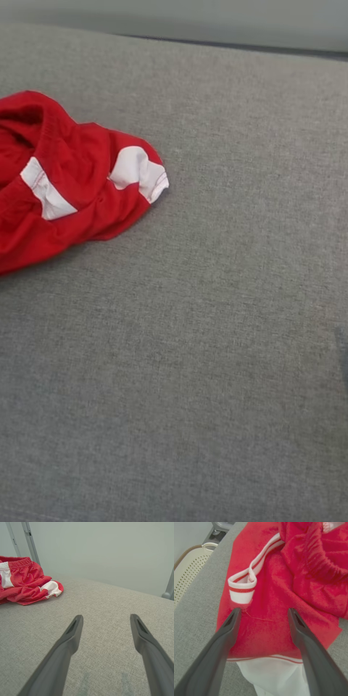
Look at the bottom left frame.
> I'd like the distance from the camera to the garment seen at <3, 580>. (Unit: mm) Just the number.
296
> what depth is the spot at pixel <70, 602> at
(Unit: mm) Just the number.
299
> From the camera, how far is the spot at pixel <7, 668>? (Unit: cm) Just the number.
17.9
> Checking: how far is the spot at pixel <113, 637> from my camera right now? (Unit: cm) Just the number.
19.9
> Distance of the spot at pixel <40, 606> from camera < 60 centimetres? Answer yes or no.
yes
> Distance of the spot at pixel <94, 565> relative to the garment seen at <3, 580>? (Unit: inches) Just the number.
20.4
